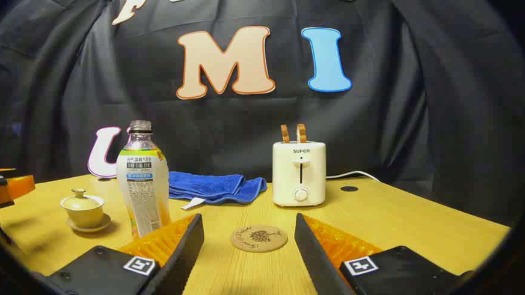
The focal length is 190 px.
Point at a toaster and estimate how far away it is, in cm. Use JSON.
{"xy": [299, 173], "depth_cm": 42.9}
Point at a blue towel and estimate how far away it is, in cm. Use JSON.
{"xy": [213, 186], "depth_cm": 57.1}
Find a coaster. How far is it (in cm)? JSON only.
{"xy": [259, 238], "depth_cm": 29.6}
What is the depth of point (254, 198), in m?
0.523
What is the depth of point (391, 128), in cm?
64.0
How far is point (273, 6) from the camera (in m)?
0.747
